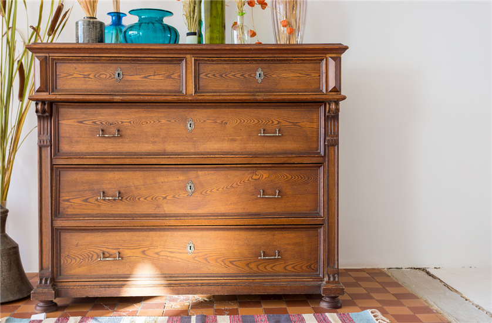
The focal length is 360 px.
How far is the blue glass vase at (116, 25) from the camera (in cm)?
198.6
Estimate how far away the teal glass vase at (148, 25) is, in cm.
188.4
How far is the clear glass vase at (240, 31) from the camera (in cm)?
202.1
